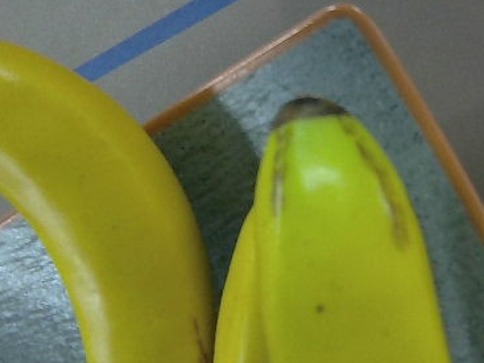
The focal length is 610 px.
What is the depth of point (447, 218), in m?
0.15
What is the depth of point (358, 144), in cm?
12.4
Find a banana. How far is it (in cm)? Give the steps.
Position in the image: (351, 313)
Edges: (261, 303), (431, 273)
Apparent size = sqrt((431 - 261)^2 + (303 - 273)^2) = 173 px
True size: about 3.4 cm
Depth = focal length * true size / apparent size = 610 * 3.4 / 173 = 12.0 cm
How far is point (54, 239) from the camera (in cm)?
16.7
